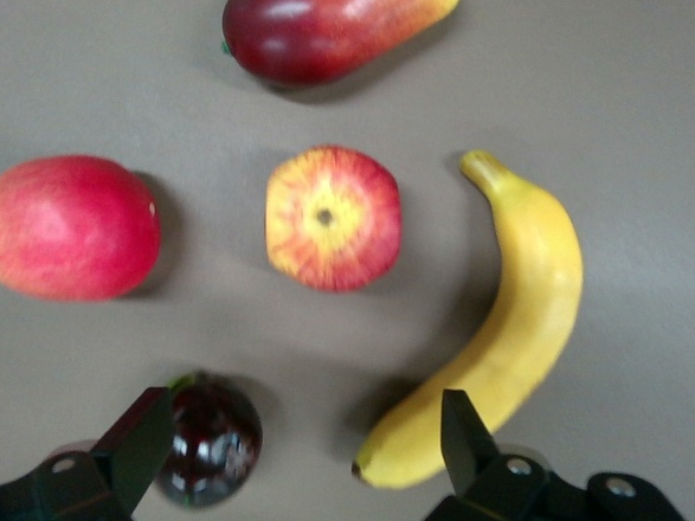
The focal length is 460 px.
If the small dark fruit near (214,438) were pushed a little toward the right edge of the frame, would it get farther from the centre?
no
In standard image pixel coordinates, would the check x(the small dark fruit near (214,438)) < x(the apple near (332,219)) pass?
yes
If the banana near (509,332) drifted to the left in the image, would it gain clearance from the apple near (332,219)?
no
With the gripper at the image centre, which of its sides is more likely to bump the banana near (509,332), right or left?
right
